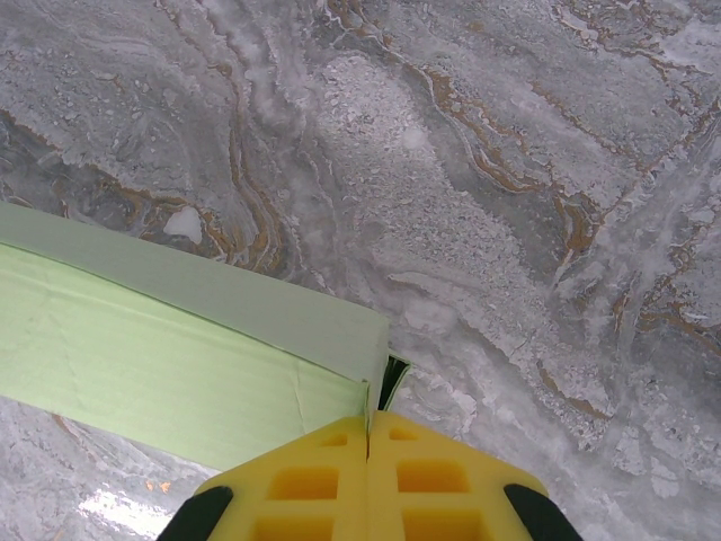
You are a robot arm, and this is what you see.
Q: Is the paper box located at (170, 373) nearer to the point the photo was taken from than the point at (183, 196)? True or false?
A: True.
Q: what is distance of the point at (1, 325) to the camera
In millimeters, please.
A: 112
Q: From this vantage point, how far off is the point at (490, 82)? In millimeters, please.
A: 234
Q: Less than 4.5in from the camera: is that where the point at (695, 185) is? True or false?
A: False.
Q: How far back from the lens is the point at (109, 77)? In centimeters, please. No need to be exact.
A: 25
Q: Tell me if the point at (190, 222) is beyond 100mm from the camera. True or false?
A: True.
